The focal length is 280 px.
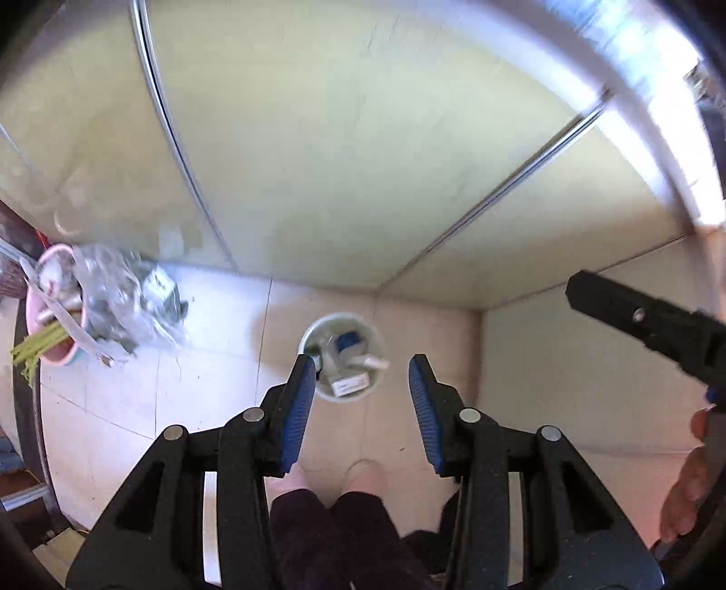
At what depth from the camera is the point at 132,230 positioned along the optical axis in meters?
0.394

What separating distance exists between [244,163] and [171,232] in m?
0.280

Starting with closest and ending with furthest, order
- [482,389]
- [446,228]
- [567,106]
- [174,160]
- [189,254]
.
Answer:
[567,106], [174,160], [446,228], [189,254], [482,389]

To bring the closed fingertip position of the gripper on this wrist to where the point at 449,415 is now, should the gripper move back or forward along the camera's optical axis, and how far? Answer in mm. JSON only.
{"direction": "back", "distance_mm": 54}

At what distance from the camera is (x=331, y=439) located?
641mm

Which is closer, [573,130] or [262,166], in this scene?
[573,130]

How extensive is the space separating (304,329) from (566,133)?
0.656 meters

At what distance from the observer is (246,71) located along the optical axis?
0.468 ft

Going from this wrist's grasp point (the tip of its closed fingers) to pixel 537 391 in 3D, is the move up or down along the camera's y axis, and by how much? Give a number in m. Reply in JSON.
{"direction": "down", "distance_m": 0.184}

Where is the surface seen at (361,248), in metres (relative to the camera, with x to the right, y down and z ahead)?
(-0.004, -0.072, 0.452)

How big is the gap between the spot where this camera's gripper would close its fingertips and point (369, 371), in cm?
45.1

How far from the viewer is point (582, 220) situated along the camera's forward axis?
274 mm

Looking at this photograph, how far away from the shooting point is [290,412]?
0.080 metres

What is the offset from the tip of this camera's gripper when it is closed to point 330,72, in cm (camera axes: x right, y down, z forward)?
(-2.3, -18.9, 1.9)

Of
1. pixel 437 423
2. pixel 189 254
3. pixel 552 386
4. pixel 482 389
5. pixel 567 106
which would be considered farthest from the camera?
pixel 482 389

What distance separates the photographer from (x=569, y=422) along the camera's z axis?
39.3cm

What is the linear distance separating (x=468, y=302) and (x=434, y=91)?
627mm

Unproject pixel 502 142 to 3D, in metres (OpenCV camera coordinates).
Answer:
(0.120, -0.131, 0.196)

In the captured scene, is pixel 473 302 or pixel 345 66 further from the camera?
pixel 473 302

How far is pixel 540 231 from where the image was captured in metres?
0.324

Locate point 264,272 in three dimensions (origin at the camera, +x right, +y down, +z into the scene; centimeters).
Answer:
(-23.4, -4.8, 62.7)

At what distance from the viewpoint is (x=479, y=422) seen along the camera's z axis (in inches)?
2.75

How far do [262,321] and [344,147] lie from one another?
1.757ft

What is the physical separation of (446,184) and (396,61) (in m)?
0.152

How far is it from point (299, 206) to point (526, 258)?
0.365 m

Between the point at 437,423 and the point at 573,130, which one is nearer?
the point at 437,423

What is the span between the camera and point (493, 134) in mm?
190
